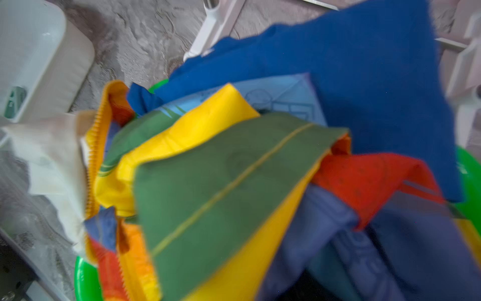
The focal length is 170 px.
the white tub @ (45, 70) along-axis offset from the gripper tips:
21.8 cm.
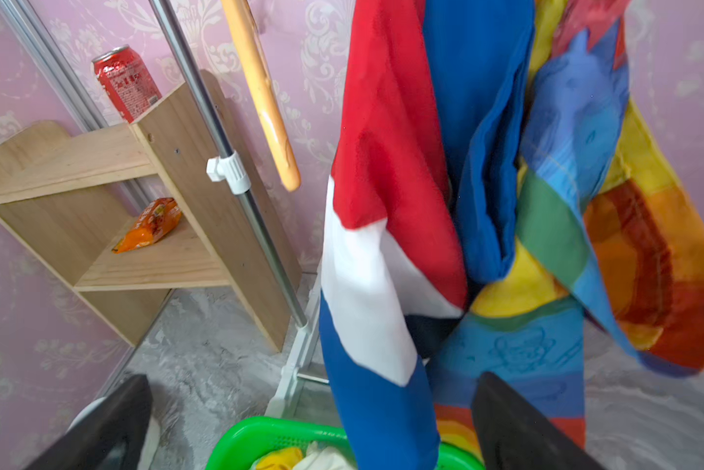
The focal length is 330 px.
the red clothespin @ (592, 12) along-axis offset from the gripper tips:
11.1 cm.
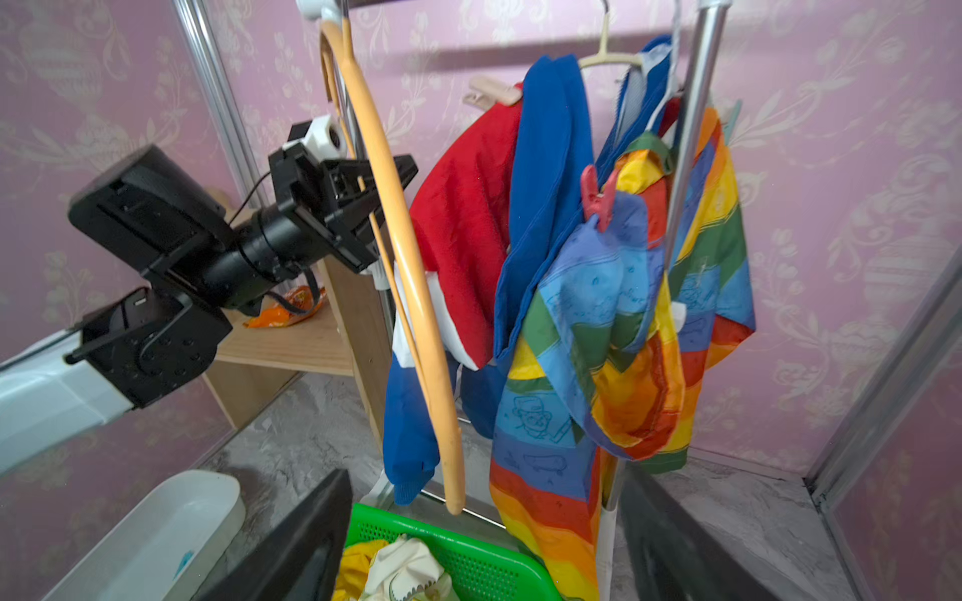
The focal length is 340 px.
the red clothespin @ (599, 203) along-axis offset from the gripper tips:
17.9 cm.
